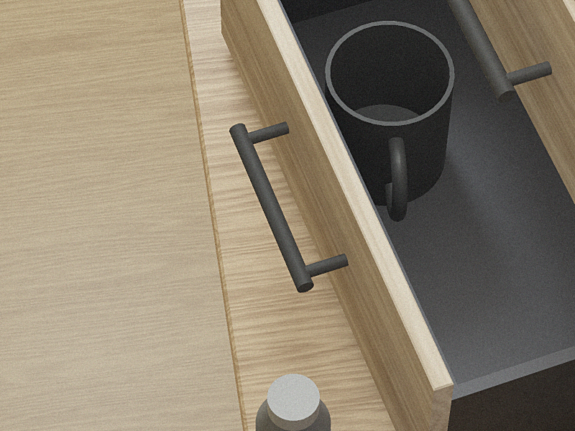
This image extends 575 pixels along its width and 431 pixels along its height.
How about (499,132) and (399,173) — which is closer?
(399,173)

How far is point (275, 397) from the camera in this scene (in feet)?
4.019

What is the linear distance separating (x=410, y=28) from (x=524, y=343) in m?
0.212

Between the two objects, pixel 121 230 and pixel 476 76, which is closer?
pixel 476 76

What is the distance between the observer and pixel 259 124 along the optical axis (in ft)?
4.766

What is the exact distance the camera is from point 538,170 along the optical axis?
142.0cm

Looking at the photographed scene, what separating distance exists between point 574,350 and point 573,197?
0.288 ft

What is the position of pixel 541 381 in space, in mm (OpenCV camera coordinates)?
(146, 95, 1236)

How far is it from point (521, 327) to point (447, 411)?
0.509 ft

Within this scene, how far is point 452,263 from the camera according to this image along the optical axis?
4.533ft

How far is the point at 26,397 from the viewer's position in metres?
2.297

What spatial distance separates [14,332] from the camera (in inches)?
92.08

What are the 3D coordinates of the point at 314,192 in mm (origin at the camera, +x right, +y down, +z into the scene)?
(17, -14, 1340)

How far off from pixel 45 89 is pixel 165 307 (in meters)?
0.328

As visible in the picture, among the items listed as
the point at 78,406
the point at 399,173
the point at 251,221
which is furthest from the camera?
the point at 78,406

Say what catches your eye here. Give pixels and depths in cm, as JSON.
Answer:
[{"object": "mug", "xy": [392, 90], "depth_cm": 142.8}]

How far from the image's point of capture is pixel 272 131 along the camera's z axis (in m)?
1.355

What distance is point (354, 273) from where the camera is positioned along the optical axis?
1.297 metres
